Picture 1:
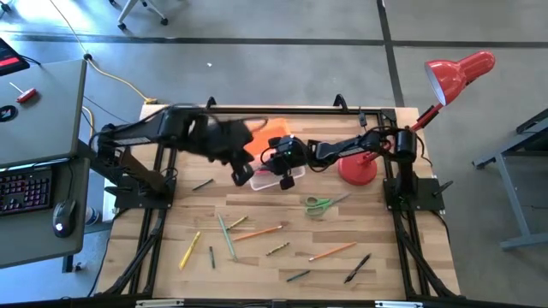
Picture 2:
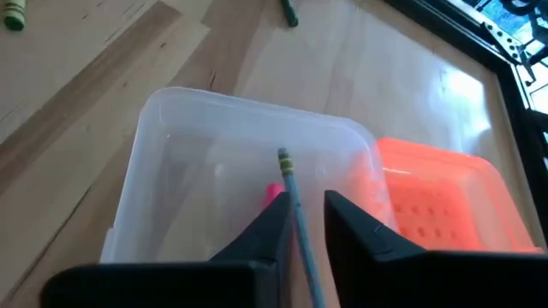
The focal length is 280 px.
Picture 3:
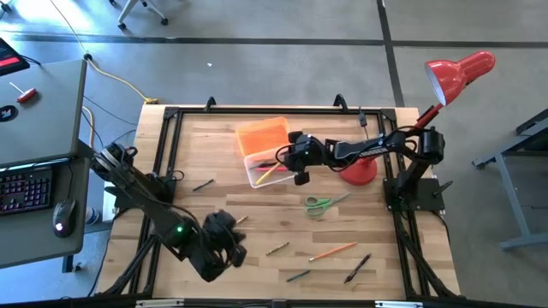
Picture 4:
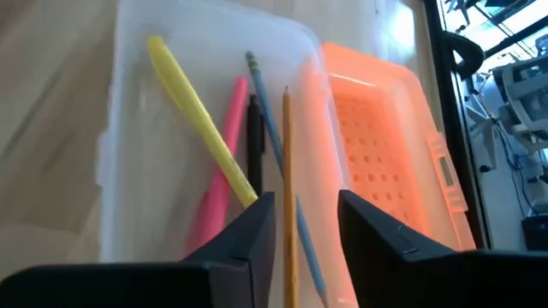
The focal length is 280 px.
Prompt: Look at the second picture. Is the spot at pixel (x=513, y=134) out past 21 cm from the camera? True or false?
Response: True.

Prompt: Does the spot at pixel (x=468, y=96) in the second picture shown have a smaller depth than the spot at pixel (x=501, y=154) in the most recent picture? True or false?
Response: True.

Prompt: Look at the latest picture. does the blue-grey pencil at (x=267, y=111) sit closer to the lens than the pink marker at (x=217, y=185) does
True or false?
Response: False.

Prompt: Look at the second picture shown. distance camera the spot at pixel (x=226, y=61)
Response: 20.7 cm.

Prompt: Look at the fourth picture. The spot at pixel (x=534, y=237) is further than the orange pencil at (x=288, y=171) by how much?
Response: 179.0 cm.

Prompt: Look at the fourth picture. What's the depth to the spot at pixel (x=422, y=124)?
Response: 27.7 cm.

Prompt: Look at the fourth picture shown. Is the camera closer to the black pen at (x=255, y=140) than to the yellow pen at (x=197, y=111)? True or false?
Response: False.

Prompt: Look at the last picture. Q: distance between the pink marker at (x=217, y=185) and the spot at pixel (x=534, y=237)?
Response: 268.0 cm.

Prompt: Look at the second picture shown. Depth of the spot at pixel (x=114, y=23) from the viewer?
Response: 18.3 cm.

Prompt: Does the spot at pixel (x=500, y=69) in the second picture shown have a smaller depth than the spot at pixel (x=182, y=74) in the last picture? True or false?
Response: False.

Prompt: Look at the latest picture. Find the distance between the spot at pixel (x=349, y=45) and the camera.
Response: 29.8 cm.

